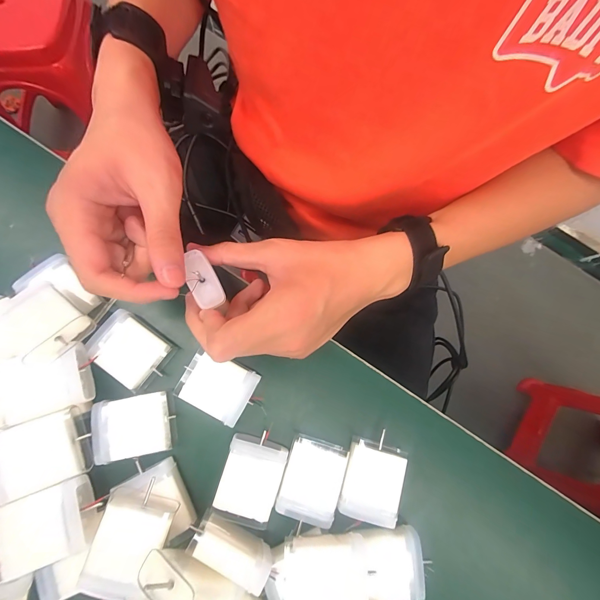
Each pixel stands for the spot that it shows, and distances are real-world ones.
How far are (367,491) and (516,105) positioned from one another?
0.26 metres

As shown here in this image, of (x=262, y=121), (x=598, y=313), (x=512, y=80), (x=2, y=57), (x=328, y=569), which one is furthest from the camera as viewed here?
(x=598, y=313)

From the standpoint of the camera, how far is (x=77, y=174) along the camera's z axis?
0.18 metres

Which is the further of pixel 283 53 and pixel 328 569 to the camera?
pixel 283 53

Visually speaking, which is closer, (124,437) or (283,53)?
(124,437)

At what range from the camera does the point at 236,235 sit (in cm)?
42.0

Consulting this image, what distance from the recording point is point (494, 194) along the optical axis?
0.26 metres

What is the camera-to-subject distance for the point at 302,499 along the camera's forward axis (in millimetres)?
217

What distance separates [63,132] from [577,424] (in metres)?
2.02

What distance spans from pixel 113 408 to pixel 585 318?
1374 mm

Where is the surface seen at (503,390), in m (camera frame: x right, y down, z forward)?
(0.657, 0.291, 0.998)

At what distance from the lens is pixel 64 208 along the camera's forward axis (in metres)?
0.17

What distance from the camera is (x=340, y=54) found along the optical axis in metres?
0.21

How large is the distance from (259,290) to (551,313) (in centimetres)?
120.8

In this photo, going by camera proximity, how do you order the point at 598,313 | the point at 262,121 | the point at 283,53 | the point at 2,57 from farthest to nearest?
the point at 598,313
the point at 2,57
the point at 262,121
the point at 283,53

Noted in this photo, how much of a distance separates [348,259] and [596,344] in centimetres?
125.2

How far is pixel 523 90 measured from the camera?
17.2 cm

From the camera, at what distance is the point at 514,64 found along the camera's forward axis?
0.17 m

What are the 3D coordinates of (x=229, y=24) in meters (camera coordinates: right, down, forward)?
(-0.059, -0.232, 0.261)

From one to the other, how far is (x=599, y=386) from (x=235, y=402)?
50.04 inches

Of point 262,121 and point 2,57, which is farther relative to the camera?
point 2,57

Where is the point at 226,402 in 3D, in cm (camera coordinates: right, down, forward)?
(-5.3, 7.3, 22.2)

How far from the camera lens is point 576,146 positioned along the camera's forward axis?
0.800 ft
